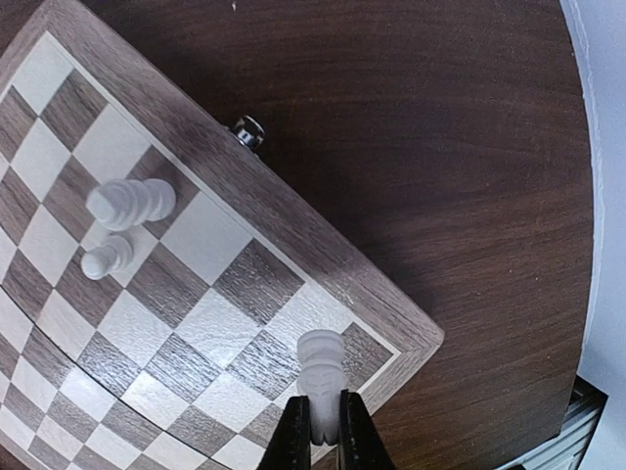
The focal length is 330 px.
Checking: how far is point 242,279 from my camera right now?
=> 0.143m, roughly.
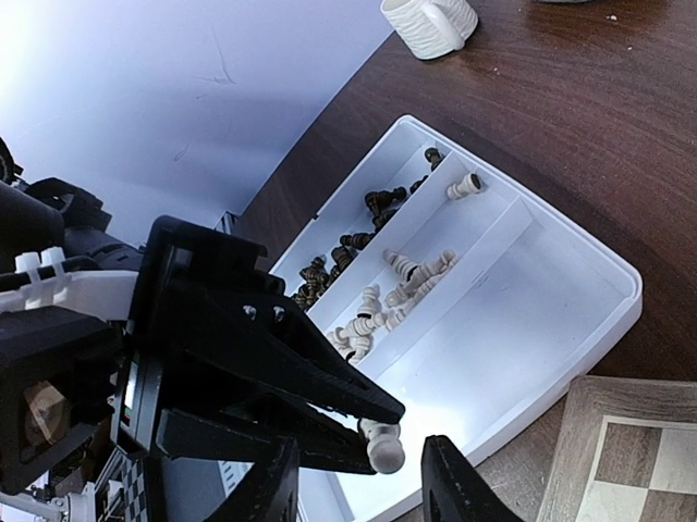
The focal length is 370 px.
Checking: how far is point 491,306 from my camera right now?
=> 0.240m, roughly.
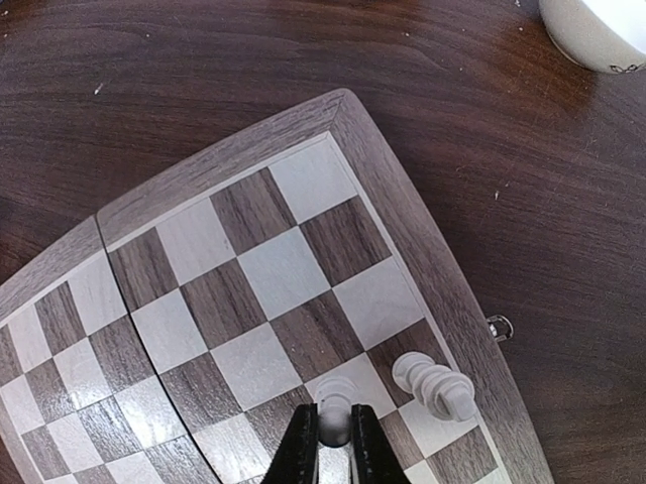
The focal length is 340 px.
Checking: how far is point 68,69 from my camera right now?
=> 0.186m, roughly.
